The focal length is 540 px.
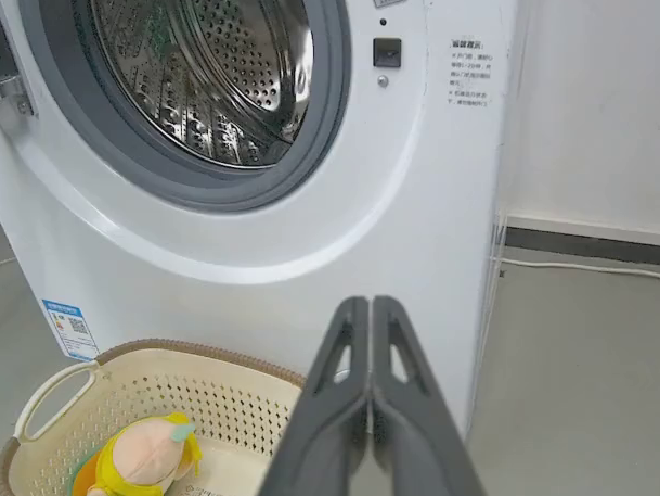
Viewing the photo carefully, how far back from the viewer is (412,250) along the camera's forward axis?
1.652 feet

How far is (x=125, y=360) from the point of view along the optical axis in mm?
653

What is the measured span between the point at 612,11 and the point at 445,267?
57.2cm

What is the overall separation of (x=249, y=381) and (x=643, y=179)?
736 millimetres

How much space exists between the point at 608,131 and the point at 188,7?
2.184 feet

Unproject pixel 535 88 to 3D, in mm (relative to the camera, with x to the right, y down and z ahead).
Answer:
(337, -260, 895)

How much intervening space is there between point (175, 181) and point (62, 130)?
5.43 inches

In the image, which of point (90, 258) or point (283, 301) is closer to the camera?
point (283, 301)

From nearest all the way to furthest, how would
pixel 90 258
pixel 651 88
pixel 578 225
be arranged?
pixel 90 258 → pixel 651 88 → pixel 578 225

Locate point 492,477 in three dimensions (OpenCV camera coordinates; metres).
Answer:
(0.204, 0.283, 0.628)

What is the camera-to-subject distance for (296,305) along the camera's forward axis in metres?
0.591

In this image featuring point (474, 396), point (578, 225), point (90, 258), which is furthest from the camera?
point (578, 225)

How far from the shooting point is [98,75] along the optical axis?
0.629 m

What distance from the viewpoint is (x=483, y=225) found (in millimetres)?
466

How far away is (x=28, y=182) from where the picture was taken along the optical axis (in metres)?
0.661

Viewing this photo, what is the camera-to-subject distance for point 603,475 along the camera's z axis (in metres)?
0.613

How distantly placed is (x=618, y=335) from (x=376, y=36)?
2.109ft

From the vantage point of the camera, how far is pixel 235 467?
2.152 feet

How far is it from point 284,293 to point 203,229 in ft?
0.380

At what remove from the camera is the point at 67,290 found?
29.00 inches

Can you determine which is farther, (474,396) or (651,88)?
(651,88)

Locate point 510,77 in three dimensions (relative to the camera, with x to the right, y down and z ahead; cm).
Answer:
(13.5, -12.6, 41.1)
